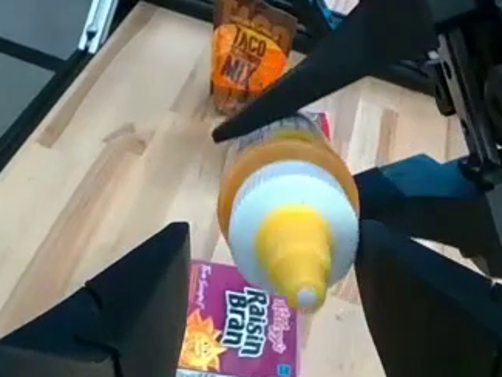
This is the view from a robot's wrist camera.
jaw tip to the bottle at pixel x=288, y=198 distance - 13 mm.
